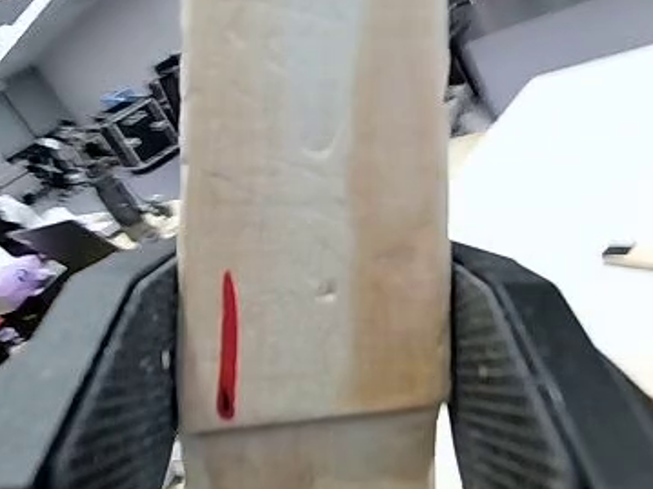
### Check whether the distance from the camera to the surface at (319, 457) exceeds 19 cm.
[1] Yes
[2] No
[2] No

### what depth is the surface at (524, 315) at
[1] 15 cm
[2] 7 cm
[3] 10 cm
[2] 7 cm

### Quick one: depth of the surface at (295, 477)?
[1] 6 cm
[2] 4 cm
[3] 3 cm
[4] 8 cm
[4] 8 cm

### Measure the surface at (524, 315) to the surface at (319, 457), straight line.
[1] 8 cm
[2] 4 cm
[2] 4 cm

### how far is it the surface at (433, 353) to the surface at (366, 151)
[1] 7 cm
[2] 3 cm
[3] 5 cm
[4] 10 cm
[2] 3 cm

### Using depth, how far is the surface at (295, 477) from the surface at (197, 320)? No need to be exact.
3 cm.

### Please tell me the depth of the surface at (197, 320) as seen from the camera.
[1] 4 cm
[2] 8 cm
[2] 8 cm

